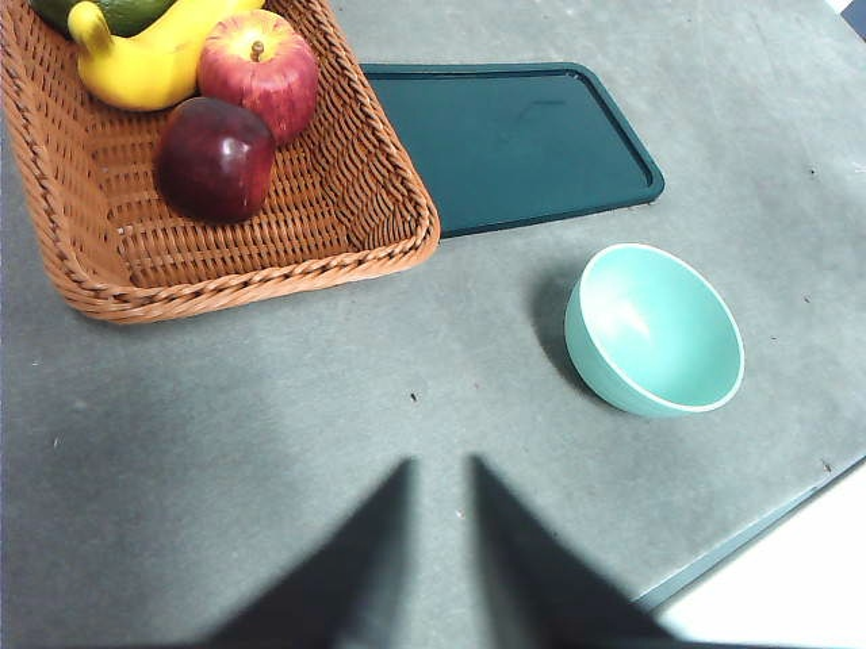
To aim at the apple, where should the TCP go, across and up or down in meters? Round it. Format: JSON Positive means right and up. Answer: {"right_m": -0.10, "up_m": 0.08}
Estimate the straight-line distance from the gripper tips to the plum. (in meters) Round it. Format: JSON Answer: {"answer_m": 0.26}
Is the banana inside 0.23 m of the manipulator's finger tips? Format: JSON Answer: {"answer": false}
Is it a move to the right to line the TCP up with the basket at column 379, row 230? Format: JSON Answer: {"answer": false}
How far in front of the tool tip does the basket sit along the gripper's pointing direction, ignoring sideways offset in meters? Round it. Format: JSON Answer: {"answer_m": 0.26}
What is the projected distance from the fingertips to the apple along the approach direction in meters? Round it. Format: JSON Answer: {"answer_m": 0.27}
